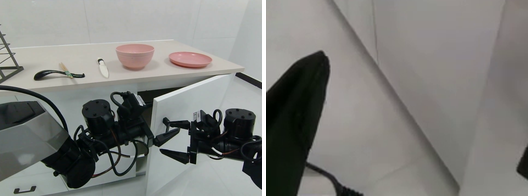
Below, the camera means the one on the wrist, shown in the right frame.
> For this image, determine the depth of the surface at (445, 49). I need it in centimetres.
roughly 50.3 cm
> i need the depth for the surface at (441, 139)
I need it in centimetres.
roughly 68.4 cm
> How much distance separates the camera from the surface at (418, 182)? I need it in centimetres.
roughly 77.9 cm
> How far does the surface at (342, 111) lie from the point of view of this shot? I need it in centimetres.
roughly 89.2 cm
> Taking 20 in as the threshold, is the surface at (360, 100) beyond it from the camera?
yes
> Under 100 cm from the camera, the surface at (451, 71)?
yes
